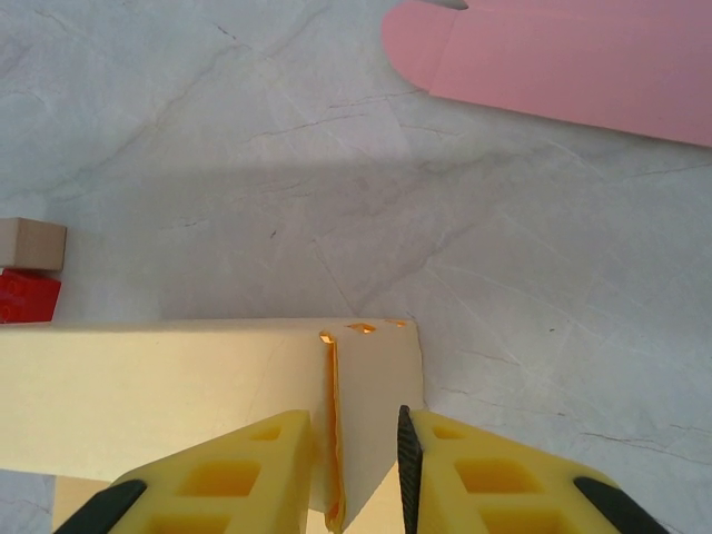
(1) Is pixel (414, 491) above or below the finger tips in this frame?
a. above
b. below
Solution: b. below
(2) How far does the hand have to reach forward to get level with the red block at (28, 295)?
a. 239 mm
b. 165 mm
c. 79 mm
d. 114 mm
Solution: b. 165 mm
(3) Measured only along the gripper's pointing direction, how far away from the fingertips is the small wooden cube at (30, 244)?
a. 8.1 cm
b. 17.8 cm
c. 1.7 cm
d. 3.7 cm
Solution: b. 17.8 cm
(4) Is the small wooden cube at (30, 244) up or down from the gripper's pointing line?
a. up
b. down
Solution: b. down
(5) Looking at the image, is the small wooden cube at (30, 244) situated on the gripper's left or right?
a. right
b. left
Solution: b. left
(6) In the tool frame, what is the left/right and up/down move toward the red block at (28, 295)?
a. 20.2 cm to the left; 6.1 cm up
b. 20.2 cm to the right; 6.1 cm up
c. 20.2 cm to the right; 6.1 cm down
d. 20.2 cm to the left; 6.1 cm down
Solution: d. 20.2 cm to the left; 6.1 cm down
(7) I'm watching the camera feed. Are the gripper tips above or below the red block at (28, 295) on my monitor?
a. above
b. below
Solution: b. below
